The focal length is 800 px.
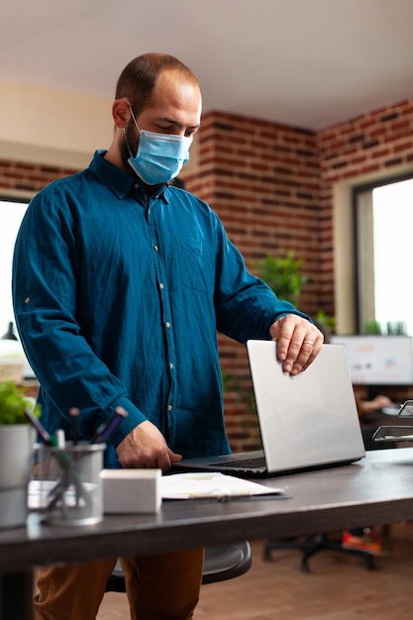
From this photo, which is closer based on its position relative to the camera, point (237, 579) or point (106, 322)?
point (106, 322)

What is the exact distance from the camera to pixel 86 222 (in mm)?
1609

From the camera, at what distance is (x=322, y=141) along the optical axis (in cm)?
623

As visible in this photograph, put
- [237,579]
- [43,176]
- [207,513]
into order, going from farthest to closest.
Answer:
[43,176]
[237,579]
[207,513]

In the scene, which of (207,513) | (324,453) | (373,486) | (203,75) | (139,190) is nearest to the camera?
(207,513)

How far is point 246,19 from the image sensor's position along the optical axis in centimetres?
430

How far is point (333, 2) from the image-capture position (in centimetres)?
411

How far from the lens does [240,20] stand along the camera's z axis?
14.1ft

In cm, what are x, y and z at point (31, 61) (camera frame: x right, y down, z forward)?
(-109, -154, 493)

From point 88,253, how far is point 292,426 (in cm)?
54

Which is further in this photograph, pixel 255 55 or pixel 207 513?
pixel 255 55

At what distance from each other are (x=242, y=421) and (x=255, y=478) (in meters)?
4.34

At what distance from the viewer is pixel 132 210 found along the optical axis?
1714 mm

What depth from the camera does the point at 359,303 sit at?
618cm

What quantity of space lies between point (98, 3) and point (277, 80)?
1.48 meters

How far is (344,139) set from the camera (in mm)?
6051

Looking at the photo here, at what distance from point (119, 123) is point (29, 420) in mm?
1011

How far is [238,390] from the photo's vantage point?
18.3 feet

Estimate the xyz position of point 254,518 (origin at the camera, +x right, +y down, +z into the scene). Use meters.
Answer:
(0.06, 0.25, 0.96)

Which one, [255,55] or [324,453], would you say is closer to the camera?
[324,453]

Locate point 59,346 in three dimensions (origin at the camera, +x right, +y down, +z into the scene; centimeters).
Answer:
(-25, 6, 138)

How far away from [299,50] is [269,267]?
151 cm

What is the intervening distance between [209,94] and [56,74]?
1028 millimetres
